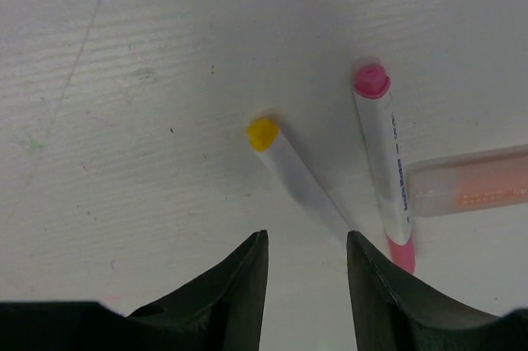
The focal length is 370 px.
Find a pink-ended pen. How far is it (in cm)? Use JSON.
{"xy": [371, 81], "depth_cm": 12.4}
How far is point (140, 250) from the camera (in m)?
0.189
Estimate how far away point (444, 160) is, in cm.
15.9
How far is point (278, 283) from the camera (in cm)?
21.6
